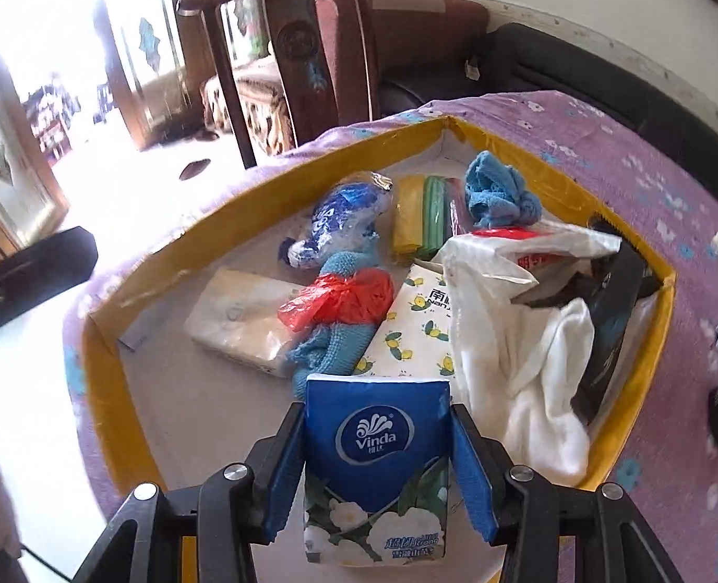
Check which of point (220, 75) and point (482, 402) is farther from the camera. point (220, 75)
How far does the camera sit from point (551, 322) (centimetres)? 12 cm
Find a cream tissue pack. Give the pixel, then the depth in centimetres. (242, 322), 15 cm
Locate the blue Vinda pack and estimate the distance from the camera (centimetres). (375, 462), 9 cm
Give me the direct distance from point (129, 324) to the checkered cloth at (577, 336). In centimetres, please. I don't see any checkered cloth in this image.
